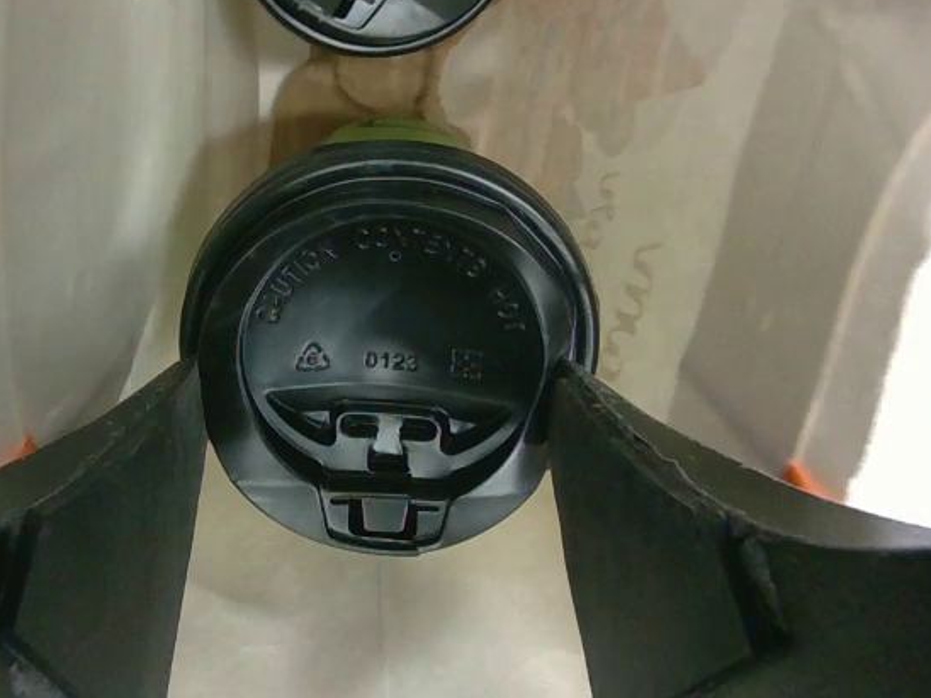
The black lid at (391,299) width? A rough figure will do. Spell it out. Seven centimetres.
